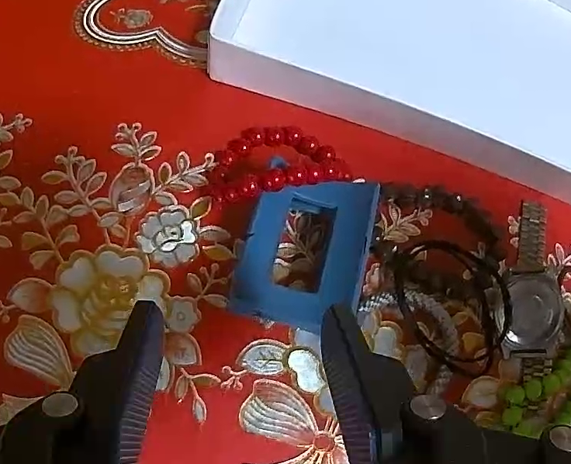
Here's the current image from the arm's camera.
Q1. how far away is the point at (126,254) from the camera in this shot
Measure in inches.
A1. The point at (126,254) sits about 7.8 in away.

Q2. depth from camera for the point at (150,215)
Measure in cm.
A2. The camera is 20.6 cm from the point at (150,215).

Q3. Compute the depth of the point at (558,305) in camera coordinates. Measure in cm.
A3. The point at (558,305) sits about 19.5 cm away.

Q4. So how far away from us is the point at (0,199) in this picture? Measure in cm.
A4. Approximately 19.6 cm.

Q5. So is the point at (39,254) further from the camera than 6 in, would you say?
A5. Yes.

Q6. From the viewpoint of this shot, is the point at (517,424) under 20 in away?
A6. Yes.

